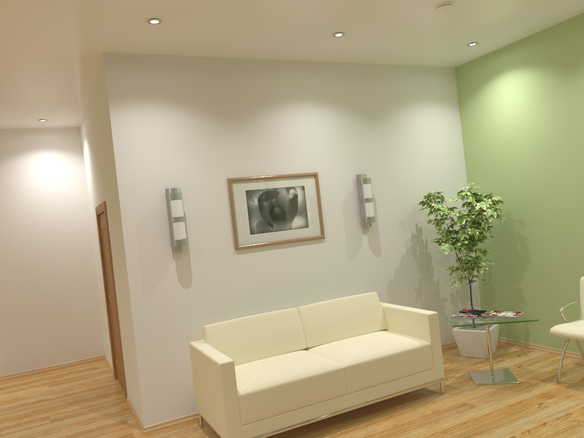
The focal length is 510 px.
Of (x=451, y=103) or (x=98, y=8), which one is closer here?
(x=98, y=8)

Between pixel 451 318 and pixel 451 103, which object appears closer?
pixel 451 318

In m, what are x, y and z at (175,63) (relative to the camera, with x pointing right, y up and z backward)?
(-1.08, 1.44, -4.70)

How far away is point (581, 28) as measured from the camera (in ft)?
15.7

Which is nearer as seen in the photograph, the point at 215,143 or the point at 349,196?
the point at 215,143

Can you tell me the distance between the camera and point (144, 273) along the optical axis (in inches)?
177

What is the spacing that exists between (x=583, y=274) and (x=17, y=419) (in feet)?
19.2

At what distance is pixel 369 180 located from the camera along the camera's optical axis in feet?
17.8

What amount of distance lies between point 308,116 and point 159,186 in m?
1.73

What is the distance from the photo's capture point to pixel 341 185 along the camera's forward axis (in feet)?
17.8

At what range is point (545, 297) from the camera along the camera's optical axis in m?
5.41

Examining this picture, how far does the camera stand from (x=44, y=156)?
7074 mm

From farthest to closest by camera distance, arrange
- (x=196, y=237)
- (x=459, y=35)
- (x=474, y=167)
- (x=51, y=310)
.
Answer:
1. (x=51, y=310)
2. (x=474, y=167)
3. (x=459, y=35)
4. (x=196, y=237)

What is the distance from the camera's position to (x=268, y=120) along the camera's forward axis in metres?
5.09

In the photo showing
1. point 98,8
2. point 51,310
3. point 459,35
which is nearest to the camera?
point 98,8

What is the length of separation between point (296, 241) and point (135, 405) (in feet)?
7.25

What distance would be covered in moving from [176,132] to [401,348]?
2.81m

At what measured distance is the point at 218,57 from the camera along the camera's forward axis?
16.0 feet

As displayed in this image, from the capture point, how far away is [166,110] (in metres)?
4.64

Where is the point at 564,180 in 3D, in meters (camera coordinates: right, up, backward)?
(2.74, 0.39, -5.08)

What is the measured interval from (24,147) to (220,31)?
4.16m

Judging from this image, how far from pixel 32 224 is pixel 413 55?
5443mm

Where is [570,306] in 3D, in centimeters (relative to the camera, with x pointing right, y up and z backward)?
(284, -89, -516)
